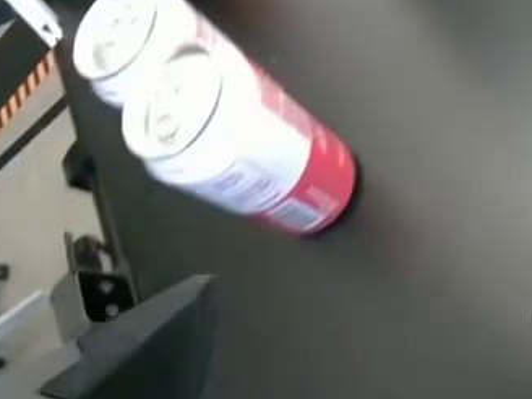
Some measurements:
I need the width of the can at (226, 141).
A gripper closing on the can at (226, 141) needs an opening of about 6.6cm.
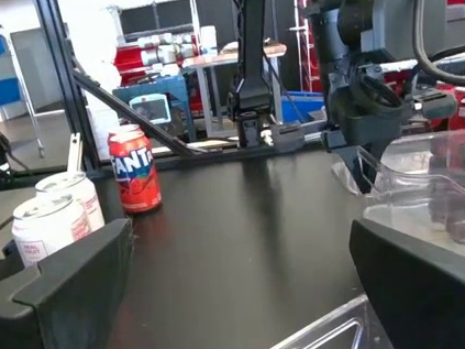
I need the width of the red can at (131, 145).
A gripper closing on the red can at (131, 145) needs an opening of about 6.3cm.
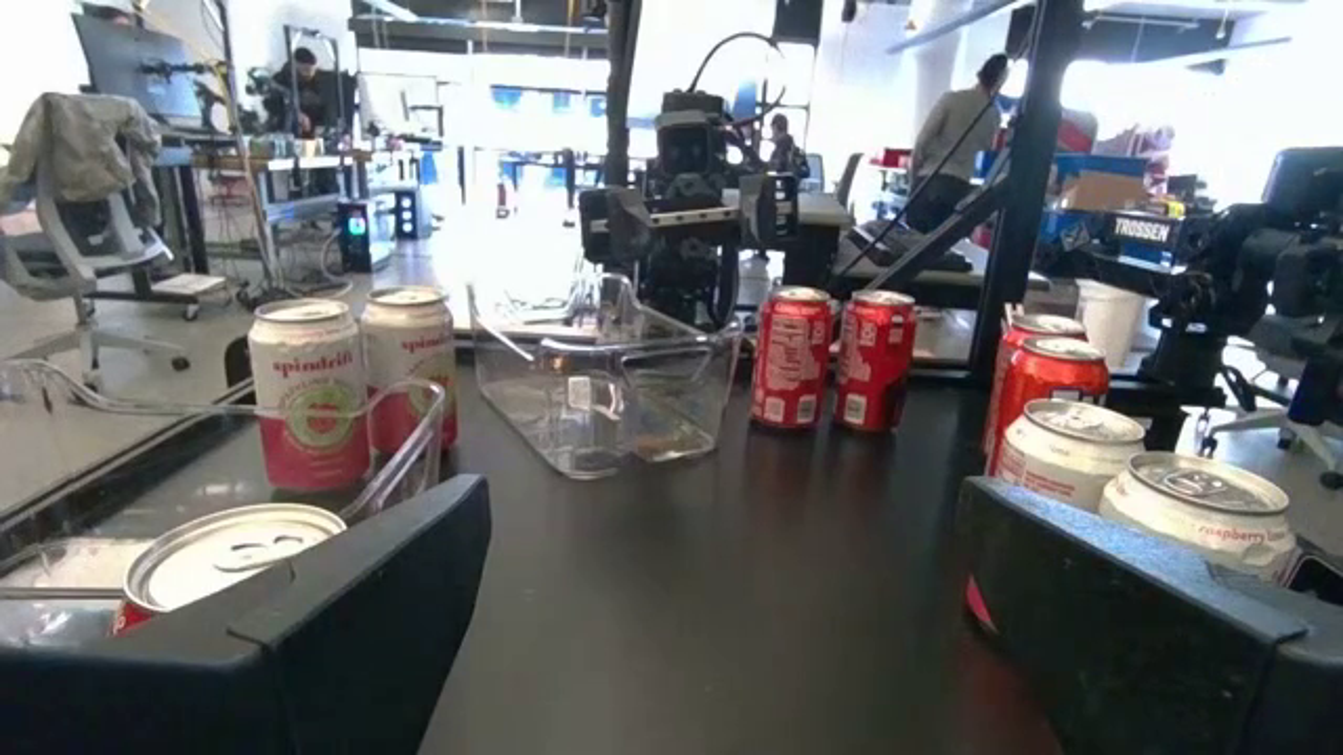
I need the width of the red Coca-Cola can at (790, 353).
A gripper closing on the red Coca-Cola can at (790, 353) needs an opening of about 6.0cm.
